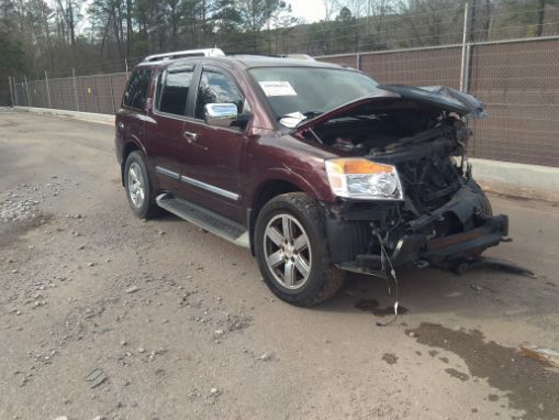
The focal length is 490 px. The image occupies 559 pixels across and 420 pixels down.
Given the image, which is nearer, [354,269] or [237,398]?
[237,398]

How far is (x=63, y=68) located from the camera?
50645 millimetres

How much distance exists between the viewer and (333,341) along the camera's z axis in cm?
337

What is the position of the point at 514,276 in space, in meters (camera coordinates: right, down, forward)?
(2.08, 0.59, 4.29)

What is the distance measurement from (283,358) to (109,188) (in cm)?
588

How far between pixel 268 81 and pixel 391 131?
1176mm

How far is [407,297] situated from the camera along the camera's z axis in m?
3.94

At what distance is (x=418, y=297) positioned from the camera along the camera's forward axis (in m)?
3.93

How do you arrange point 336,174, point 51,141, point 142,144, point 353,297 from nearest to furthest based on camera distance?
point 336,174, point 353,297, point 142,144, point 51,141

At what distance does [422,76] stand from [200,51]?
4941mm

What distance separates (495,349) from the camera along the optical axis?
3179mm

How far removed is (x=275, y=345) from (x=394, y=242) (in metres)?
1.07

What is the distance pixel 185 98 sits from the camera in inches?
202

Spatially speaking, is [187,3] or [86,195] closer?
[86,195]

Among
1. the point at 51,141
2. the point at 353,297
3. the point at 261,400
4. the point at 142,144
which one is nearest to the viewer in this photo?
the point at 261,400

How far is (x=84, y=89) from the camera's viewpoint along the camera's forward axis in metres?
25.9

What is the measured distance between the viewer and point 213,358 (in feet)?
10.5

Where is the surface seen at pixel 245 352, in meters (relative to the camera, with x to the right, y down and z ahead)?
(-0.22, 0.93, 3.27)

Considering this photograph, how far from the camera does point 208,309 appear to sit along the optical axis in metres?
3.87

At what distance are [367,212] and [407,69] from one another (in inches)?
256

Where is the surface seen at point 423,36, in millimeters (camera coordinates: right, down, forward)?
(4169, -5012, 13923)

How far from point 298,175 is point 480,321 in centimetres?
169

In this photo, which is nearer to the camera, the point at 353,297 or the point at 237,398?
the point at 237,398
